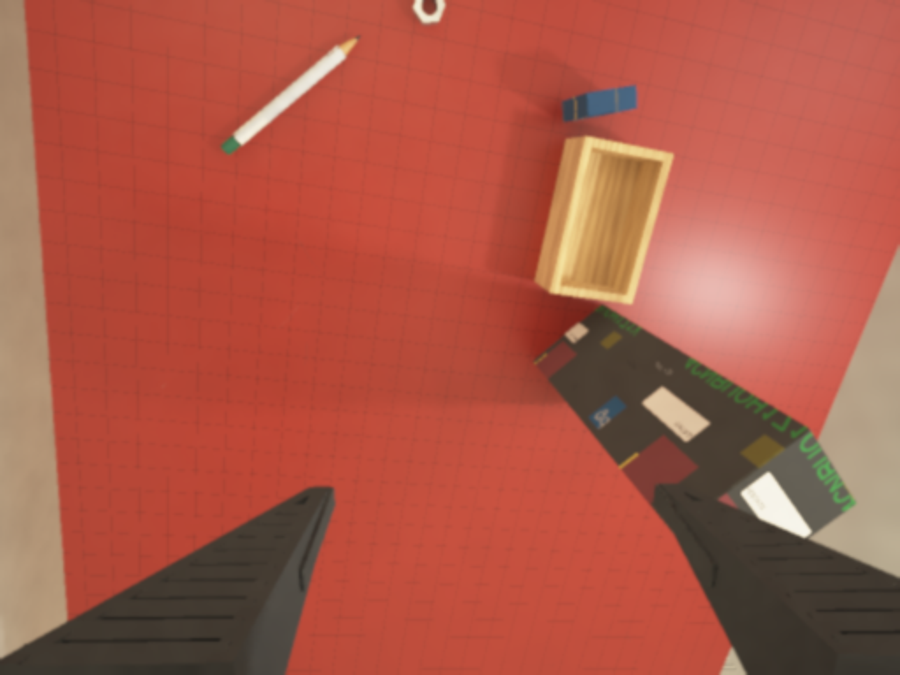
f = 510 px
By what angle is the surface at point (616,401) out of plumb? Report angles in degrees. 0
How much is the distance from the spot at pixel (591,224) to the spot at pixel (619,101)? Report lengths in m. 0.100
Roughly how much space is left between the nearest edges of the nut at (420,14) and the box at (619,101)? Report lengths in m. 0.109
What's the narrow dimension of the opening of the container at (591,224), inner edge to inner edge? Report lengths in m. 0.059
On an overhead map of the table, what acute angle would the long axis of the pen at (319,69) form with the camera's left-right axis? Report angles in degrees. 37
